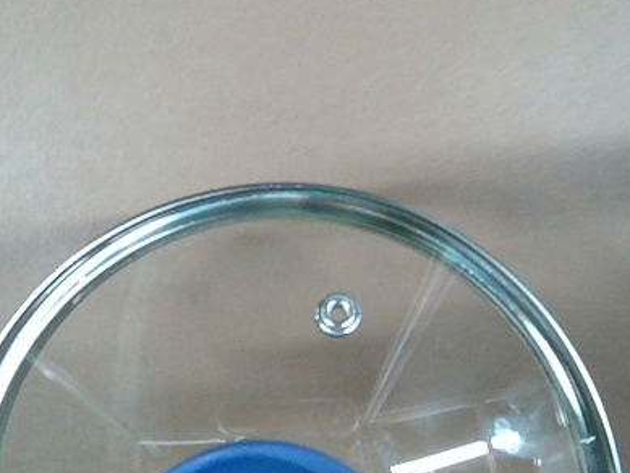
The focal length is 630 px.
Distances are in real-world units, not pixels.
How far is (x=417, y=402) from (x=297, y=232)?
0.085 meters

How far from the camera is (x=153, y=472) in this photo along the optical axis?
0.265 metres

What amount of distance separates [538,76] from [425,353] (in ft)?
0.400

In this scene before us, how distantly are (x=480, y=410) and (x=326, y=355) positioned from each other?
0.068 metres

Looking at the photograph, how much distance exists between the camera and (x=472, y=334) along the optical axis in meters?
0.257

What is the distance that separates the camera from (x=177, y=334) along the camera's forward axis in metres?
0.257

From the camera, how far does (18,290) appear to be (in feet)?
0.853

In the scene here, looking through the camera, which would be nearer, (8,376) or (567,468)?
(8,376)

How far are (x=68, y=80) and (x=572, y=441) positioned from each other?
22.4 centimetres

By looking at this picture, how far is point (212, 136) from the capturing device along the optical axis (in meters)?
0.256

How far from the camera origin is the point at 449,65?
25.7 centimetres

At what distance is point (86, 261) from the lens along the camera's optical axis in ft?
0.577

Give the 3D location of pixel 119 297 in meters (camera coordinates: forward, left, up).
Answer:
(0.253, 0.079, -0.025)

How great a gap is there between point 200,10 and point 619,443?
25.7 cm

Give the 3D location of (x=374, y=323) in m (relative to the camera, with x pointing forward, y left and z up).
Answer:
(0.255, -0.024, -0.035)

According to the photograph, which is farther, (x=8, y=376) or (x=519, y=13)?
(x=519, y=13)

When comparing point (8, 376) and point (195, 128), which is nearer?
point (8, 376)

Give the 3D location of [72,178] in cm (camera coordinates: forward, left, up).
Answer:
(25.6, 9.9, 2.3)

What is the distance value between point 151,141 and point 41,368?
4.01 inches

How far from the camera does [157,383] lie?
0.259 metres

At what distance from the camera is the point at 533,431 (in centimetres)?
25.7
